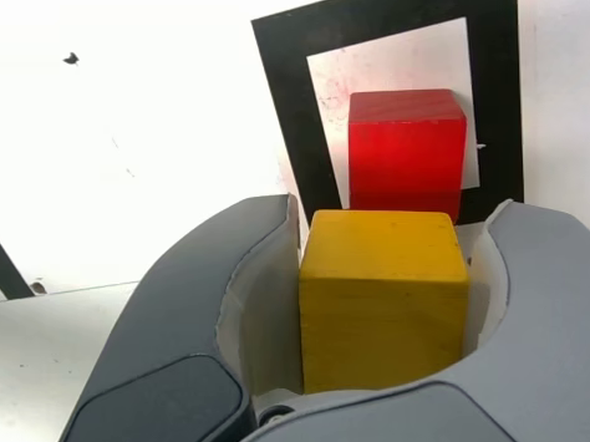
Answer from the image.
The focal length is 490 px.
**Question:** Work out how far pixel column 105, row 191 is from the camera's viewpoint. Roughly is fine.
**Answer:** 9 in

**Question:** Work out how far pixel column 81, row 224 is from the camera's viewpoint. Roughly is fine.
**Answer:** 10 in

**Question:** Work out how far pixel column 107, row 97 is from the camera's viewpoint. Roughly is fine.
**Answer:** 9 in

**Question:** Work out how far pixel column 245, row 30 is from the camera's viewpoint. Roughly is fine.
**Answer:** 8 in

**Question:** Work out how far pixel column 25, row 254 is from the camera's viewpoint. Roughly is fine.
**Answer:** 10 in

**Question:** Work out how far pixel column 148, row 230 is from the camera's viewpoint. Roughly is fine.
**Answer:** 10 in

